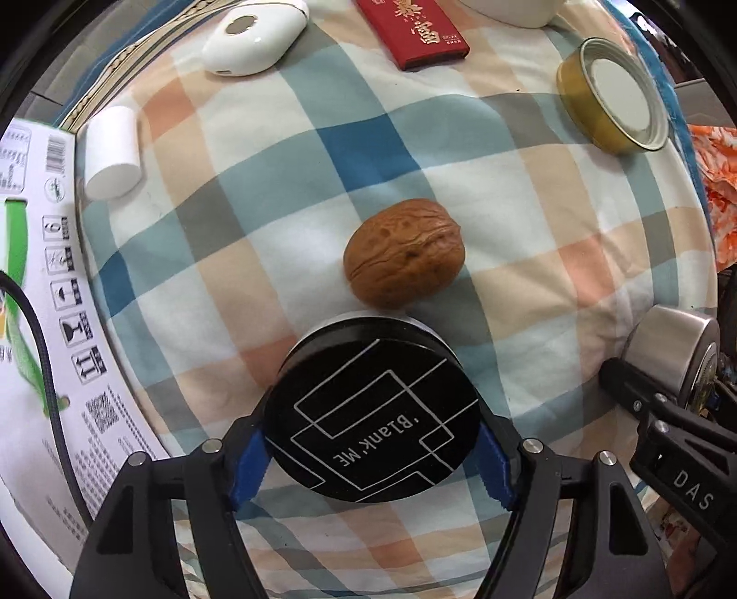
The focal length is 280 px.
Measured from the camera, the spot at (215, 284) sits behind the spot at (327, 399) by 0.028 m.
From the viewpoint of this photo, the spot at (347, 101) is 0.092 m away.
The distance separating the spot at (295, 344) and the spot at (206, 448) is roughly 0.056 m.
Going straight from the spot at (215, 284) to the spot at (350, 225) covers 0.066 m.
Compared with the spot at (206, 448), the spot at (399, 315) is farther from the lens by 0.044 m.
